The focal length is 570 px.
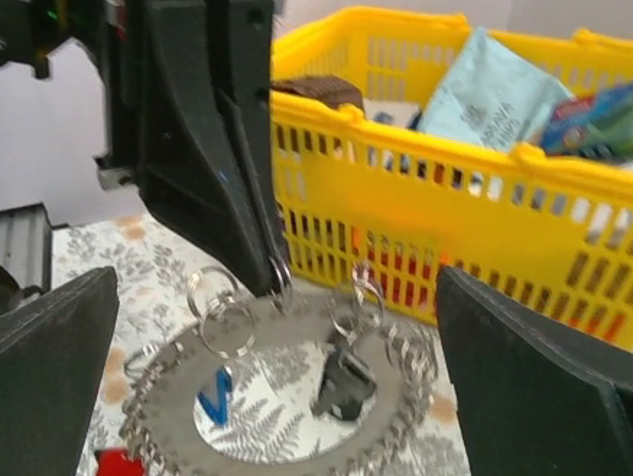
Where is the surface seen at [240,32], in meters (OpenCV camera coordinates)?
(-0.030, -0.082, 0.221)

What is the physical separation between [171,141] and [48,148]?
59.3 cm

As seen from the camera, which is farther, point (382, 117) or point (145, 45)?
point (382, 117)

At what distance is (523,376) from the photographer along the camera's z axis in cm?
9.9

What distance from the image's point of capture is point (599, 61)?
0.65m

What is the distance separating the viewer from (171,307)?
63.8 cm

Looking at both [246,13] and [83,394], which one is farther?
[246,13]

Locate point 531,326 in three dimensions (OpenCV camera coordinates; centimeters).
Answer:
(3.8, 1.6, 10.5)

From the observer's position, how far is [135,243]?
28.72 inches

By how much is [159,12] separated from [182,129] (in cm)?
4.4

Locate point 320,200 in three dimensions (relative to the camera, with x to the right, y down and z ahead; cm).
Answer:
(0.3, -3.8, 57.8)

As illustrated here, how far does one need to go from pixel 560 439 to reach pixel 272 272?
0.501 ft

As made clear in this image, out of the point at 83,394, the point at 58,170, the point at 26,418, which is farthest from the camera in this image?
the point at 58,170

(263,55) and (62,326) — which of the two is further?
(263,55)

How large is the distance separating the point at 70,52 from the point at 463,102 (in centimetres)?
49.0

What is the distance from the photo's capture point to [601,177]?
1.352ft

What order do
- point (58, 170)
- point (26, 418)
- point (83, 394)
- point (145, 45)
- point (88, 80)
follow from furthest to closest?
point (58, 170) → point (88, 80) → point (145, 45) → point (83, 394) → point (26, 418)

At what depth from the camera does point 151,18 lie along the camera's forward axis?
0.665ft

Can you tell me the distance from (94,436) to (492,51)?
59.1 cm

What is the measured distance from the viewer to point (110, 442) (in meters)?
0.50

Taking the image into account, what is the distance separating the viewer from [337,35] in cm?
72.2

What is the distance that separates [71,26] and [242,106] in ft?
0.44

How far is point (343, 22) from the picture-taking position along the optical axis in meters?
0.73
